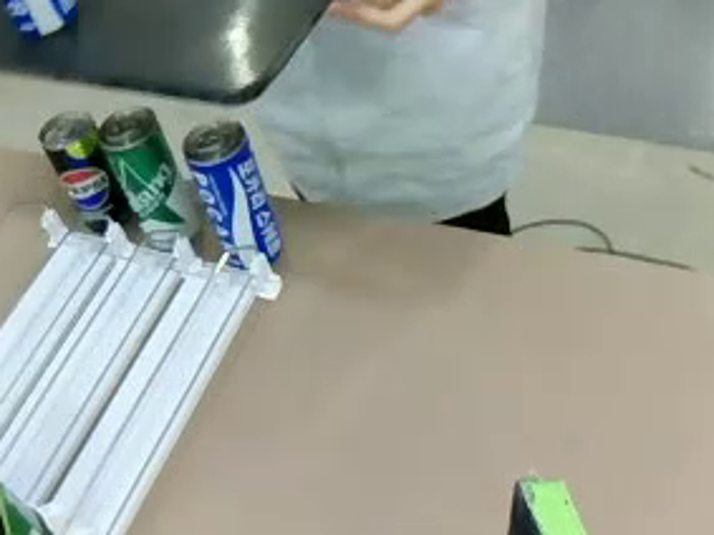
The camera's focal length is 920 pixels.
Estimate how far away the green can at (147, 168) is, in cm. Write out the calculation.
Physical size: about 12.1 cm
Edges: (119, 111), (180, 236)
Size in pixels = sqrt((180 - 119)^2 + (236 - 111)^2) = 139 px
Depth = focal length * physical size / size in pixels = 920 * 12.1 / 139 = 80.1 cm
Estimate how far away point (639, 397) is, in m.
0.61
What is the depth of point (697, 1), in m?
2.23
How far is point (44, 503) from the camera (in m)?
0.66
